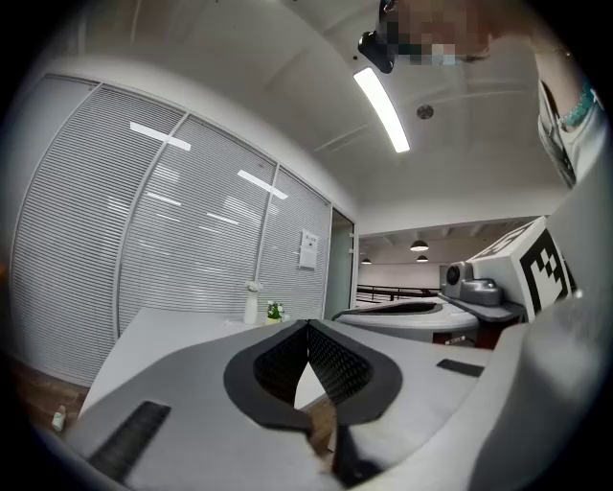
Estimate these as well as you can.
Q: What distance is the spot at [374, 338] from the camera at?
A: Roughly 0.069 metres.
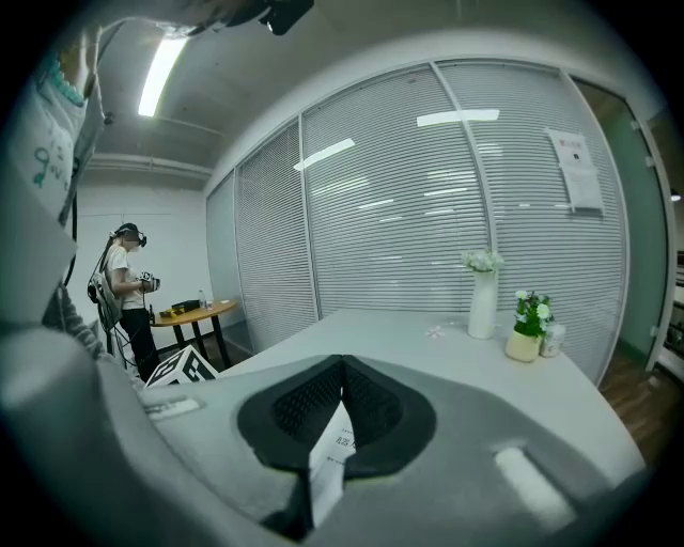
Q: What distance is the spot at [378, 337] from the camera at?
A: Roughly 0.620 metres.
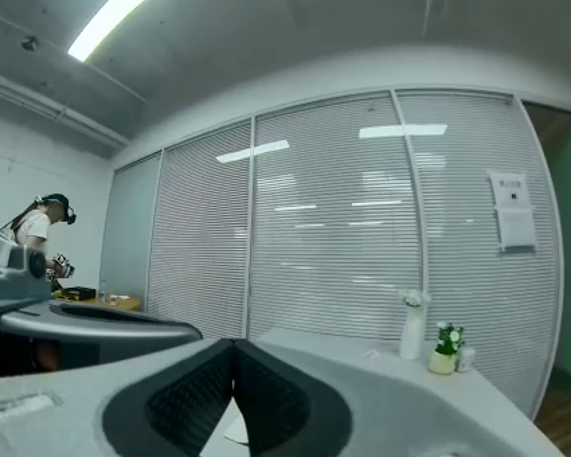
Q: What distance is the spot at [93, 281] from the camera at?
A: Roughly 1.826 metres.
